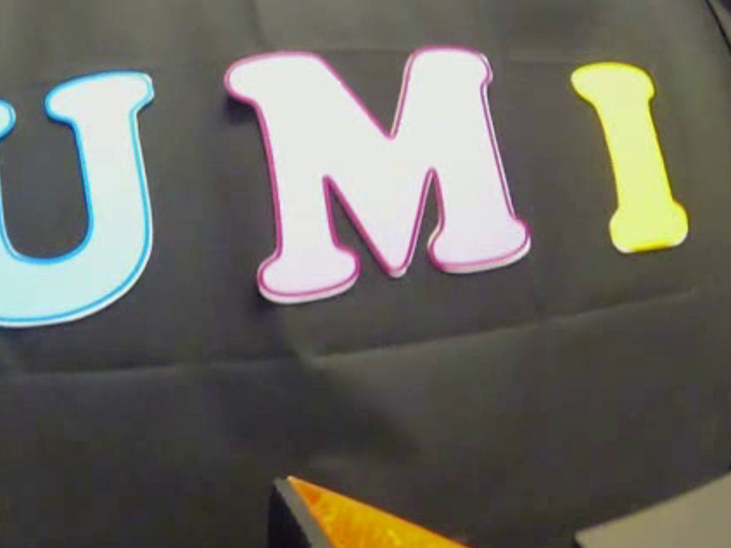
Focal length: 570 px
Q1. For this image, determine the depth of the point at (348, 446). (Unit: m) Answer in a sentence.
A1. From the viewpoint of this photo, the point at (348, 446) is 0.667m away.

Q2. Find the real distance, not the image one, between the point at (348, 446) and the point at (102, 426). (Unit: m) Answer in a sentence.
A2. The 3D distance between the point at (348, 446) and the point at (102, 426) comes to 0.297m.

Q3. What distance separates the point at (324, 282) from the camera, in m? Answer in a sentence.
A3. The range from the camera to the point at (324, 282) is 0.667m.

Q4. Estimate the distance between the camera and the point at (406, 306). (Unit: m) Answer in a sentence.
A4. The depth of the point at (406, 306) is 0.693m.

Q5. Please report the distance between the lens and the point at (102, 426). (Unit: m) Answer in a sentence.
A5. From the viewpoint of this photo, the point at (102, 426) is 0.590m away.

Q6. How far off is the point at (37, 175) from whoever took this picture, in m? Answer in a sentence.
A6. The range from the camera to the point at (37, 175) is 0.583m.

